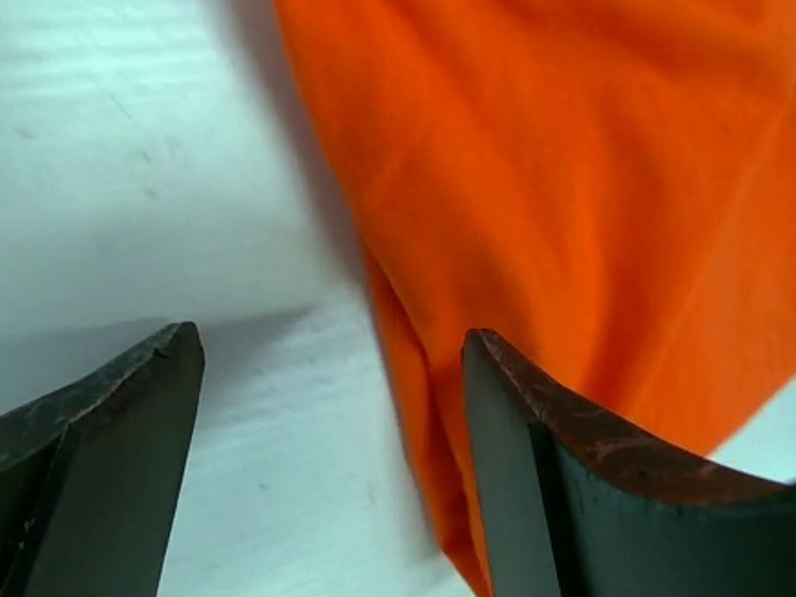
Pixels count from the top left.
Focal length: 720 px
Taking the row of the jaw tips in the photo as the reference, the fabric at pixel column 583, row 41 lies above it.
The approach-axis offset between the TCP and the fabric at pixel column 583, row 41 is 6 centimetres.
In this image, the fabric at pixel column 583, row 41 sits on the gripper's right.
